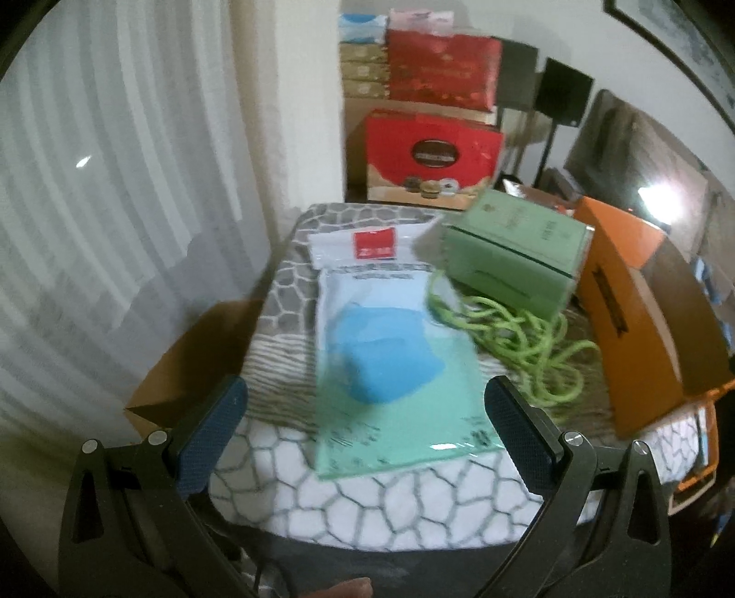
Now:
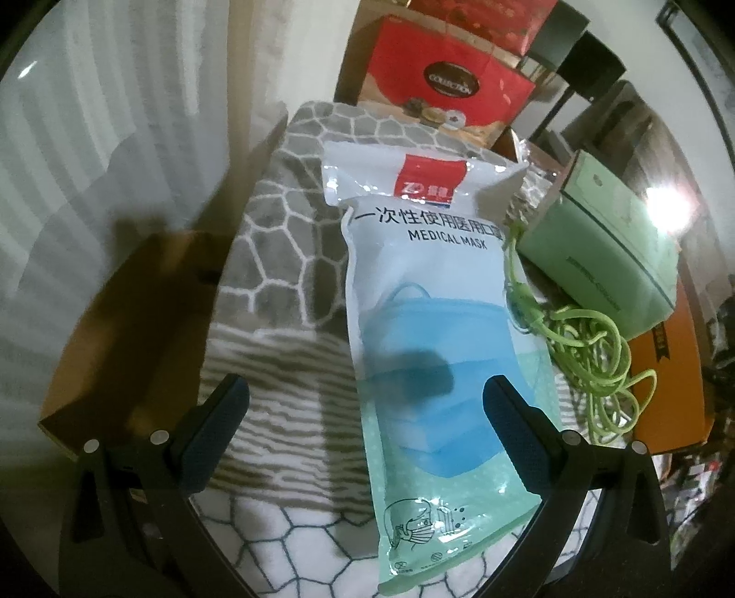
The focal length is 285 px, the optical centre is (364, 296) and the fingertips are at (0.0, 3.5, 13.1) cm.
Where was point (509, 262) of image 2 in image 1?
[430, 284]
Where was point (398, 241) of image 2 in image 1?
[348, 282]
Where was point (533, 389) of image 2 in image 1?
[444, 360]
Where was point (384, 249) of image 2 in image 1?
[339, 288]
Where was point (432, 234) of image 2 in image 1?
[368, 276]
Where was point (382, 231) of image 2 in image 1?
[339, 279]
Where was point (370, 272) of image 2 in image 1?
[332, 300]
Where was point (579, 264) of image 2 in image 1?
[484, 272]
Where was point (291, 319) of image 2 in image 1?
[295, 329]
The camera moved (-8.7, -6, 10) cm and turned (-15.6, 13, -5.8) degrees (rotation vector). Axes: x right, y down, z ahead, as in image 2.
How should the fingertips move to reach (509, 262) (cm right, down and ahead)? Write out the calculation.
Same point in image 1: (430, 284)
Lens distortion: too large to triangulate
Depth by eye ≈ 17.0 cm
Right of the camera ≈ 9.6 cm
Down from the camera ≈ -2.3 cm
From the fingertips = (right, down, depth) − fingertips = (9.6, -2.3, 17.0) − (0.0, 3.5, 13.1) = (9.6, -5.8, 3.9) cm
Between the fingers? no
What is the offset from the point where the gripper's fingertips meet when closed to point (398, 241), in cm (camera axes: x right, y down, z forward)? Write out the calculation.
Same point in image 1: (348, 282)
Lens distortion: small
Without the rotation = (348, 282) rotated by (15.6, -13, 5.8) degrees = (284, 193)
Shift in x = 284 − 398 = -114 px
Pixels from centre = 284 − 364 = -80 px
Depth = (focal length × move right − pixels from centre × move ahead) ÷ shift = (285 × (-8.7) − (-80) × 10) ÷ (-114) = (-2479.5 − (-800)) ÷ (-114) = -1679.5 ÷ (-114) = 14.7 cm
Right of the camera = (x − centre x) × depth ÷ focal length = (398 − 364) × 14.7 ÷ 285 = 1.8 cm
Down from the camera = (y − centre y) × depth ÷ focal length = (241 − 296) × 14.7 ÷ 285 = -2.8 cm
From the fingertips = (right, down, depth) − fingertips = (1.8, -2.8, 14.7) − (0.0, 3.5, 13.1) = (1.8, -6.3, 1.6) cm
Between the fingers? no
